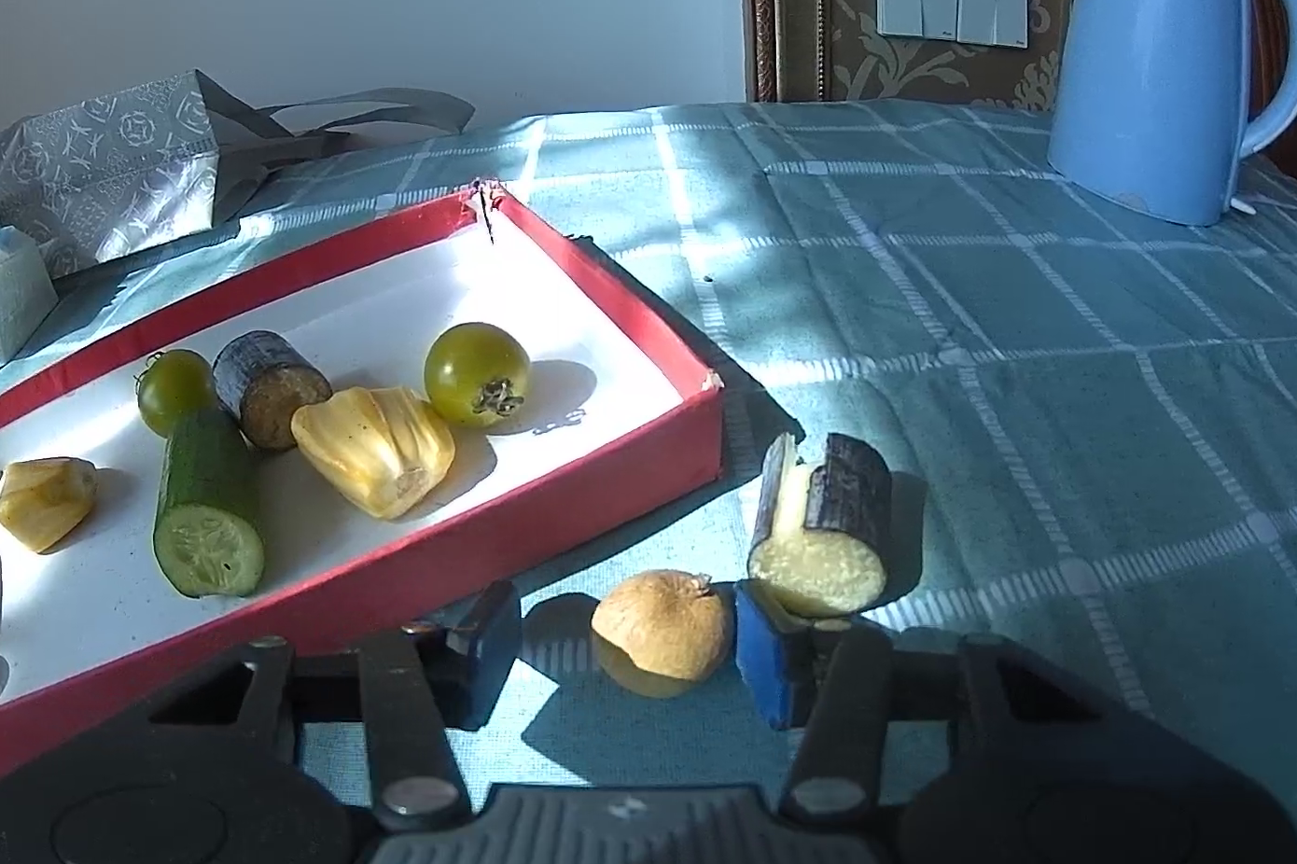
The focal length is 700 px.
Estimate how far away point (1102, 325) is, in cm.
25.6
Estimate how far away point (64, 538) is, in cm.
19.5
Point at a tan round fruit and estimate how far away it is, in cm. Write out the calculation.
Pixel: (662, 624)
Endpoints: (614, 679), (709, 583)
Size in the image = sqrt((709 - 614)^2 + (679 - 583)^2) = 135 px
Real size: about 3.0 cm
Depth = focal length * real size / size in the image = 700 * 3.0 / 135 = 15.6 cm
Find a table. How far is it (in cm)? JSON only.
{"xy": [1066, 414], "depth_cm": 21.4}
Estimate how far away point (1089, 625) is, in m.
0.150
